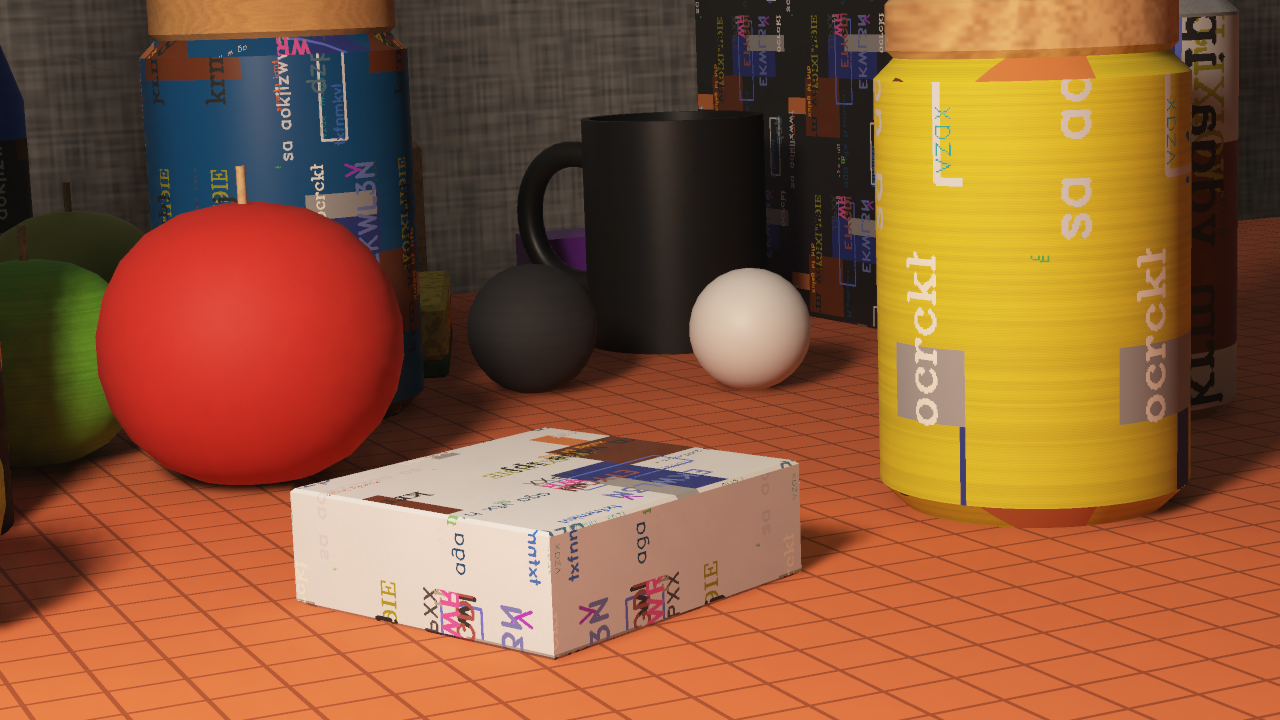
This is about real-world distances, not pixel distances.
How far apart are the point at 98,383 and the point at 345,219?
0.094 meters

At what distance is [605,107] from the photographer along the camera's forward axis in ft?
4.461

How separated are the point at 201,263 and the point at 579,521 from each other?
178 millimetres

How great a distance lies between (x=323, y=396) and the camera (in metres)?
0.585

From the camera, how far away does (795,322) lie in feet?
2.359

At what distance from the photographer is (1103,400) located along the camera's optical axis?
0.525m

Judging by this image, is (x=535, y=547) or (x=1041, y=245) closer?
(x=535, y=547)

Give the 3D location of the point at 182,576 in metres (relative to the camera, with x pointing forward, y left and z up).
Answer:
(0.518, 0.105, -0.050)

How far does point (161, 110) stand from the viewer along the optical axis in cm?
68.1

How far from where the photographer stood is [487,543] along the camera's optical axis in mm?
448

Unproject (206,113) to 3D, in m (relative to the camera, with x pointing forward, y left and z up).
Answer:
(0.671, 0.129, 0.074)

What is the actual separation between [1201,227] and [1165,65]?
12.9cm

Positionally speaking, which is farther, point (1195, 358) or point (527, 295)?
point (527, 295)

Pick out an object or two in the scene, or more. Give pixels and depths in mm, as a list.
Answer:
- ball [532,328]: 719 mm
- box [546,538]: 437 mm

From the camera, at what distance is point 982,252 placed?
523 millimetres

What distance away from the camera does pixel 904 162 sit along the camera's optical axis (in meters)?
0.535

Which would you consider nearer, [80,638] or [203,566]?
[80,638]
